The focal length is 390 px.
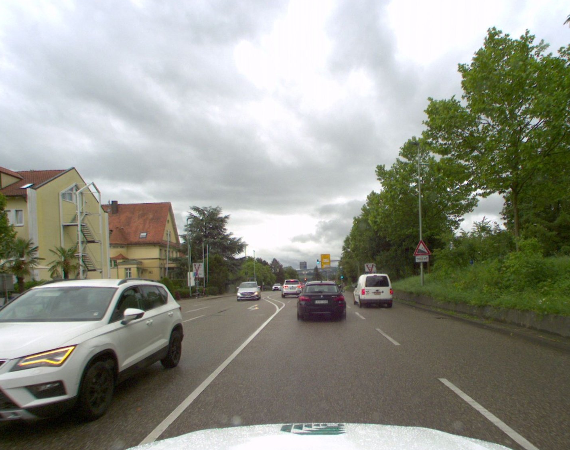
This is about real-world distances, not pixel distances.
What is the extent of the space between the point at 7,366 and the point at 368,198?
147 ft

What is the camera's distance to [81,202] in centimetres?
4608

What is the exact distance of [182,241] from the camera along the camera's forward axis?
63857 mm

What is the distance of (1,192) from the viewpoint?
127 feet

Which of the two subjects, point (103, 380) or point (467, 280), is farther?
point (467, 280)

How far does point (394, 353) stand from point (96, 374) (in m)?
5.37

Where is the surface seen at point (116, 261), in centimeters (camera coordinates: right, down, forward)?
(-2775, 625, 6572)

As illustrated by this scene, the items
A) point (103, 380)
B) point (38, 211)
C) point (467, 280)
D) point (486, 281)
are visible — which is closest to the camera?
point (103, 380)

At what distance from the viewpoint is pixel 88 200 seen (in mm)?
47740

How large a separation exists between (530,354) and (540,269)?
16.4 feet

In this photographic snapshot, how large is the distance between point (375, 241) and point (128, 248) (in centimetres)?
4739

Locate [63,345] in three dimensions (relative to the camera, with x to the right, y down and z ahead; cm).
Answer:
(-235, 128, 414)

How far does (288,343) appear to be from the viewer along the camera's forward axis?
29.8ft

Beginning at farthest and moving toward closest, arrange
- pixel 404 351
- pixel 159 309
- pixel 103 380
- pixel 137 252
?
pixel 137 252
pixel 404 351
pixel 159 309
pixel 103 380

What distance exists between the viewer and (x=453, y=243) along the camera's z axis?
2037 cm

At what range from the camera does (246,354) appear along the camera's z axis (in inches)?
304

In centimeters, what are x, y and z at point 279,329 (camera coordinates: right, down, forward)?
(-15, 320, 1172)

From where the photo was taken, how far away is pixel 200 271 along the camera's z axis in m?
44.7

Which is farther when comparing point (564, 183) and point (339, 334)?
point (564, 183)

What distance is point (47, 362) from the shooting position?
155 inches

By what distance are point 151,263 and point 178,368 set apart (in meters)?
64.4

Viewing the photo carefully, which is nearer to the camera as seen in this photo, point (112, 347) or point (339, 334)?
point (112, 347)

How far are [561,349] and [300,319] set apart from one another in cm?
798
